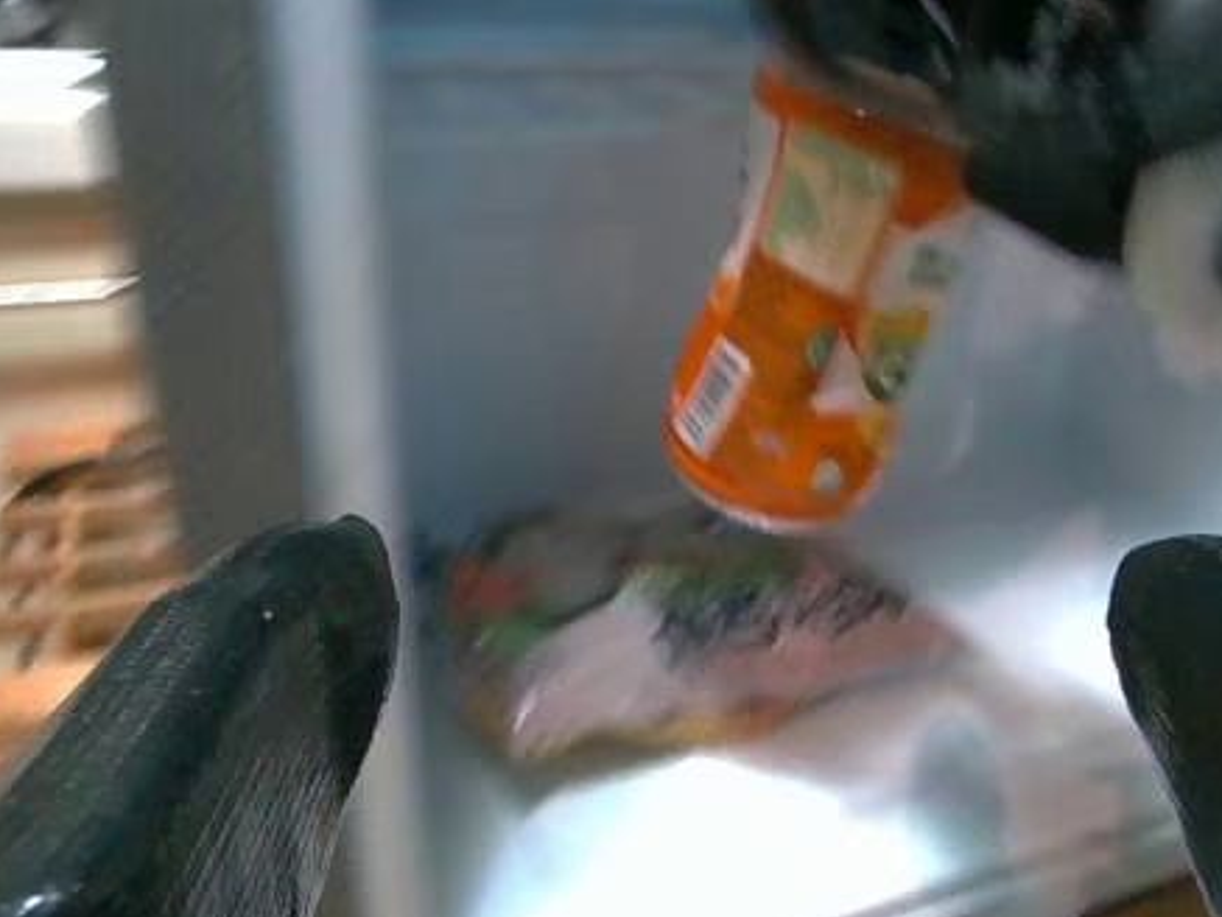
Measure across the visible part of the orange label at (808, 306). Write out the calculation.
True span ≈ 4.9 cm
Endpoints: (714, 280), (927, 339)
Span in the image = √((927 − 714)² + (339 − 280)²) = 221 px
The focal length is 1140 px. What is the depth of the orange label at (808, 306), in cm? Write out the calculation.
Distance = focal length × true span / span in the image = 1140 × 4.9 / 221 = 25.3 cm
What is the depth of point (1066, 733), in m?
0.356
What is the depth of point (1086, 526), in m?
0.465
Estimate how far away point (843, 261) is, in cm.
23.6
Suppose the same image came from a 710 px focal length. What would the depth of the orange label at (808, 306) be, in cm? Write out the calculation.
Distance = focal length × true span / span in the image = 710 × 4.9 / 221 = 15.7 cm
